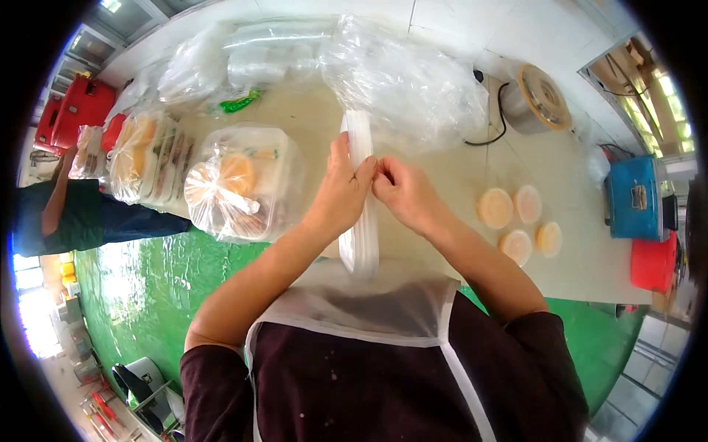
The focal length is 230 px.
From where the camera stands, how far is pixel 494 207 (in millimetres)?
449

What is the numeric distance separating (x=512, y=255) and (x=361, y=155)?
16.99 inches

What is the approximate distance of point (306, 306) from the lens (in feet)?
0.64

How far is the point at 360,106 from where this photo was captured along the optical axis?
14.33 inches

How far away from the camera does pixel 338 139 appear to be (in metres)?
0.26

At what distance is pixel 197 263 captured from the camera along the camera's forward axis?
138.8 centimetres

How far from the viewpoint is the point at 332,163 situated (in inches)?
9.63

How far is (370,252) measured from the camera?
0.884 feet

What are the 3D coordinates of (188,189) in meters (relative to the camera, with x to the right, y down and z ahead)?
(-0.368, -0.089, 0.378)

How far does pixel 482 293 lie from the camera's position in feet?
0.84

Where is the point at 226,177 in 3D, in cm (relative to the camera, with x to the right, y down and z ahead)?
(-25.0, -10.1, 36.4)

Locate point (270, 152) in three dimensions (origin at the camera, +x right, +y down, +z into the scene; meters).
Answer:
(-0.173, -0.151, 0.395)

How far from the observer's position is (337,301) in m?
0.21
